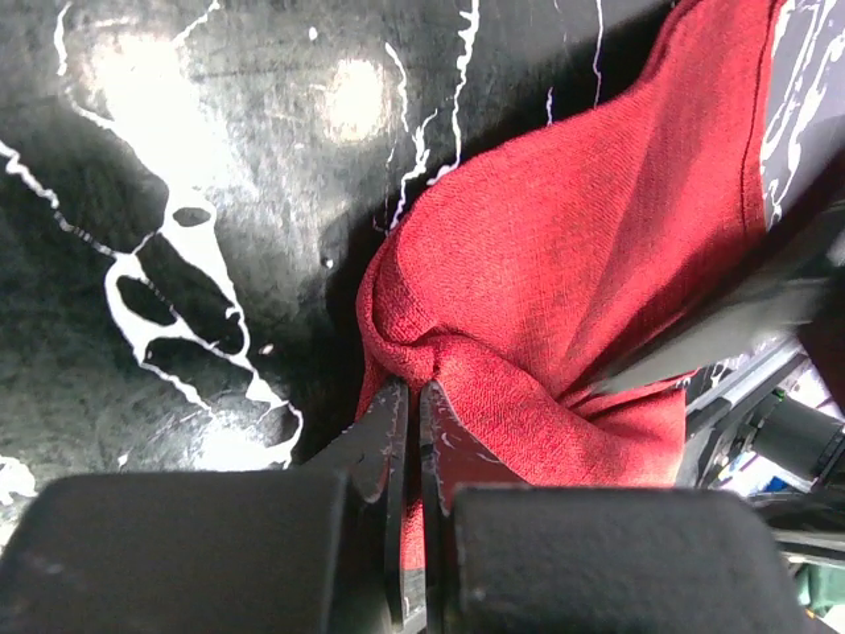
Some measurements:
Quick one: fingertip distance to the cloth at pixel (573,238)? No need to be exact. 72mm
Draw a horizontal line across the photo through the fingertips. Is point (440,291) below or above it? above
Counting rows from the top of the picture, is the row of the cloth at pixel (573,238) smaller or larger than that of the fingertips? smaller
